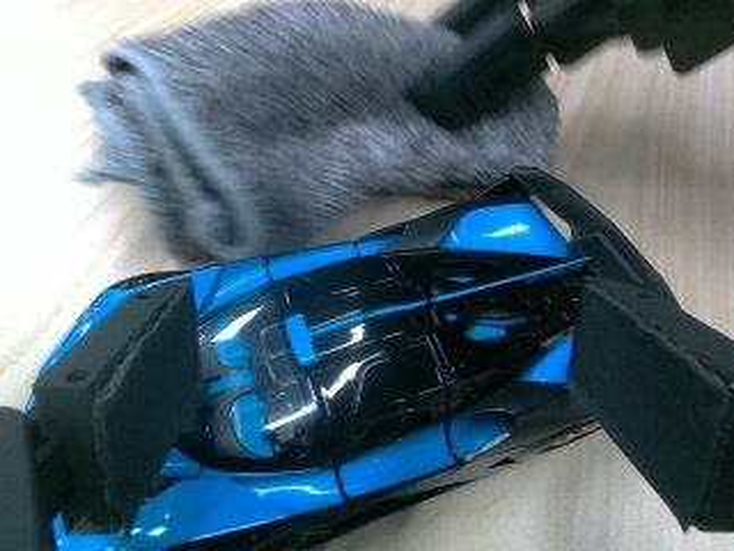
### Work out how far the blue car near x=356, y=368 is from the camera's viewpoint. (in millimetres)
106mm

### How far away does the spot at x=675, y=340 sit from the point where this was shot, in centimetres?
6.8cm

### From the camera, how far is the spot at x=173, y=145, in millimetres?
128mm

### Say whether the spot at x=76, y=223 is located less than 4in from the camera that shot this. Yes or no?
no

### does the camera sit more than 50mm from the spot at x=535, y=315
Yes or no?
yes

